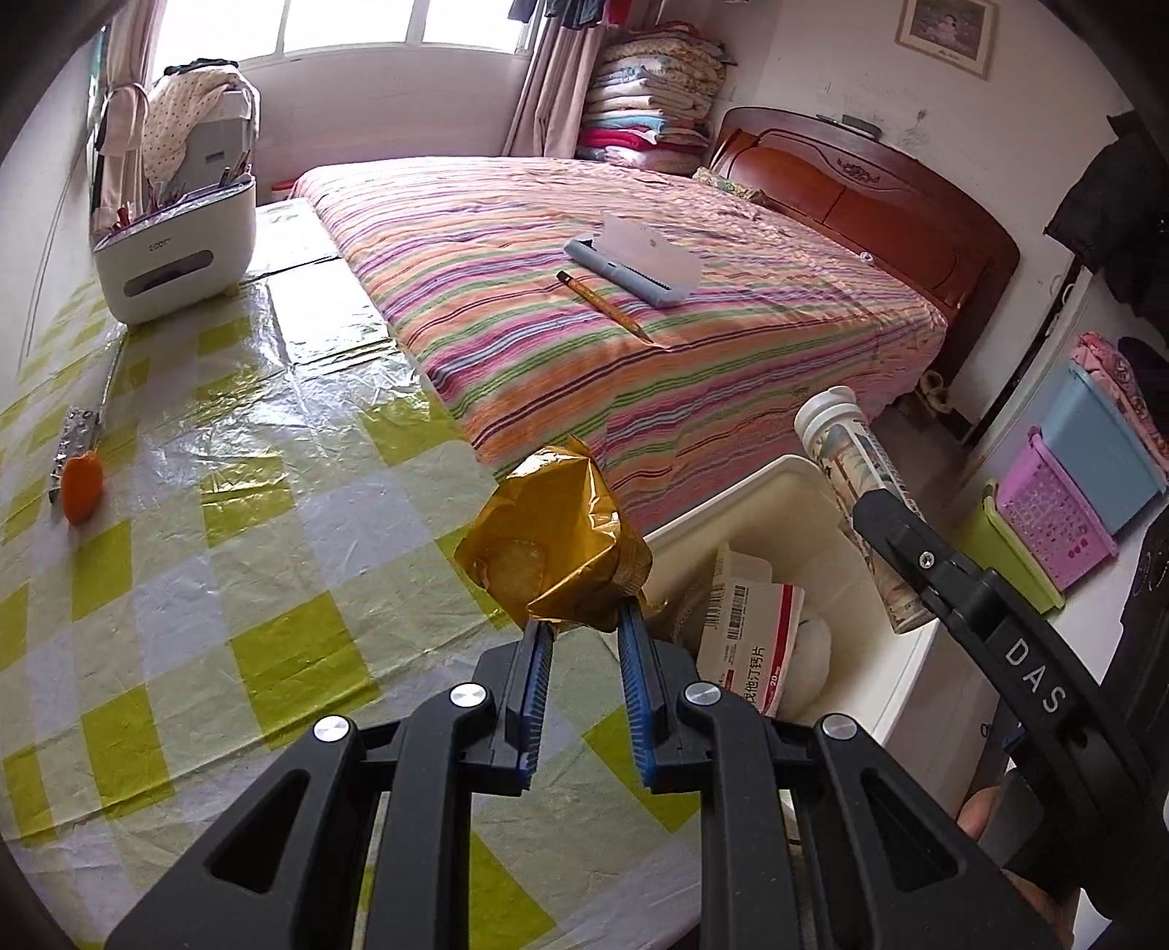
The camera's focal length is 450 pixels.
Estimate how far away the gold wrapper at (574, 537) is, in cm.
13.0
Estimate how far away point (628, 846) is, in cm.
13.0
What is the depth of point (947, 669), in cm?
78.0
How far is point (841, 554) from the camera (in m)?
0.30
